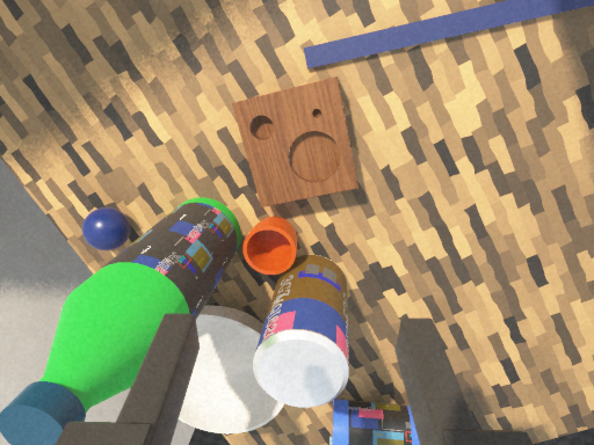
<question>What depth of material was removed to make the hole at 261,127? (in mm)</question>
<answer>9 millimetres</answer>
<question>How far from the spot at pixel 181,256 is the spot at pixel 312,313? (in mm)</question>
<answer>98 millimetres</answer>
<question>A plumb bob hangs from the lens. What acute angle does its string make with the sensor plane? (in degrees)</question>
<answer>68 deg</answer>
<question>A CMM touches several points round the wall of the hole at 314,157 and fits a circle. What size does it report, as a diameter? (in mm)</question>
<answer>41 millimetres</answer>
